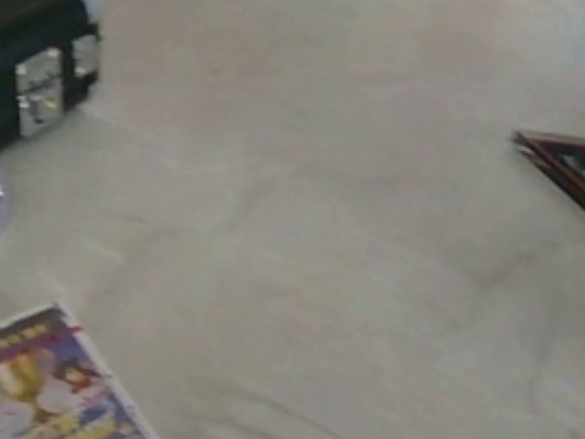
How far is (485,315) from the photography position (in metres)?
0.376

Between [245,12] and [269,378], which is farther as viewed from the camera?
[245,12]

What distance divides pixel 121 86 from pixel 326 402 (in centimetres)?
23.1

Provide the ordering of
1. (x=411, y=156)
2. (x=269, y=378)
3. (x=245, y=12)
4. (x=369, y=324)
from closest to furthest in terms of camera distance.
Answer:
(x=269, y=378) → (x=369, y=324) → (x=411, y=156) → (x=245, y=12)

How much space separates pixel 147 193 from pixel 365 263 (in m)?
0.107

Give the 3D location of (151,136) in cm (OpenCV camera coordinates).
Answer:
(-7.3, -4.3, 44.0)

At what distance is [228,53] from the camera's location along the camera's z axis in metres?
0.515

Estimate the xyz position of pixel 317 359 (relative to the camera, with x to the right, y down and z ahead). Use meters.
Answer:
(0.009, 0.055, 0.342)

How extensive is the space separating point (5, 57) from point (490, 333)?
0.241 m

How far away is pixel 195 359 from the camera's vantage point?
13.05 inches

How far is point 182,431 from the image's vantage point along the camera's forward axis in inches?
12.02

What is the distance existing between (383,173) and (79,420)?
0.719ft

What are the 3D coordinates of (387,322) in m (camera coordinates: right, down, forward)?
(0.038, 0.043, 0.364)

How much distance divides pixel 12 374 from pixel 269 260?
132mm

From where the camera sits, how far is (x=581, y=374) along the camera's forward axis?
35.9 centimetres

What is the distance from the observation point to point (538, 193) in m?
0.449

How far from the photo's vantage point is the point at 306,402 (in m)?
0.325

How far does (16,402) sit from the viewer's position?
0.280 m

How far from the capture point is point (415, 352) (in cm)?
35.4

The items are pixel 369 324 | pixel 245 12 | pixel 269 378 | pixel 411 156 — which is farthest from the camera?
pixel 245 12

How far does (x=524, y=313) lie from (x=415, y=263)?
1.97 inches

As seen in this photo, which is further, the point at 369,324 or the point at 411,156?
the point at 411,156
